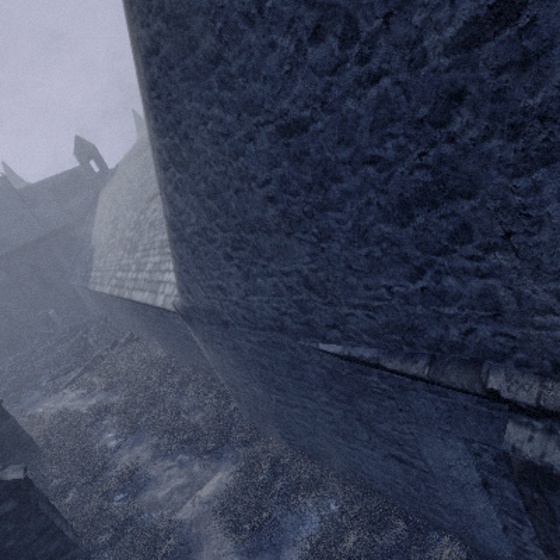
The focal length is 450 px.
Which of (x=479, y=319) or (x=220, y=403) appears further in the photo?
(x=220, y=403)

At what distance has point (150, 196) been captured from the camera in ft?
60.8

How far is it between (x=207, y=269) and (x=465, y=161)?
4.65 m

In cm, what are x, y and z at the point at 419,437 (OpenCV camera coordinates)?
(146, 163, 450)

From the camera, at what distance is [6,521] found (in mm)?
8076

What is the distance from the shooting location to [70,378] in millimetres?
20663

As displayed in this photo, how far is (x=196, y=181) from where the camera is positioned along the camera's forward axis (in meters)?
5.28

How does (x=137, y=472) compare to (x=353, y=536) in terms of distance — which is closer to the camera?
(x=353, y=536)

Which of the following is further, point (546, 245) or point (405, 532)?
point (405, 532)

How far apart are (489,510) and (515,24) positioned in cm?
430

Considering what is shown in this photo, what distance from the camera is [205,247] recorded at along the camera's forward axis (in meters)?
6.15

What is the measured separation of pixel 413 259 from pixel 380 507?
4207 mm

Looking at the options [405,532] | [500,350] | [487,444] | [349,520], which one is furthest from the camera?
[349,520]

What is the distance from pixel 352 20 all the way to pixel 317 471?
21.7ft

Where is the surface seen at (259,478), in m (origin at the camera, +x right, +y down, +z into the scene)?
(-0.29, 3.41, 7.93)

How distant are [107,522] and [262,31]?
357 inches

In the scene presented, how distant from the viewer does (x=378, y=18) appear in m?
2.36

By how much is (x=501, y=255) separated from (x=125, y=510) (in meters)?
9.06

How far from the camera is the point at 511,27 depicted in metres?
1.78

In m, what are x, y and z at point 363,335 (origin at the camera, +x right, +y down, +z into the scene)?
(0.83, 0.54, 4.28)

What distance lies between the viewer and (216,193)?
507 centimetres

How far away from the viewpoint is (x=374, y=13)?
2.36 m

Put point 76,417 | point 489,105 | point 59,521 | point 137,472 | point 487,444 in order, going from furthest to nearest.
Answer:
point 76,417, point 137,472, point 59,521, point 487,444, point 489,105
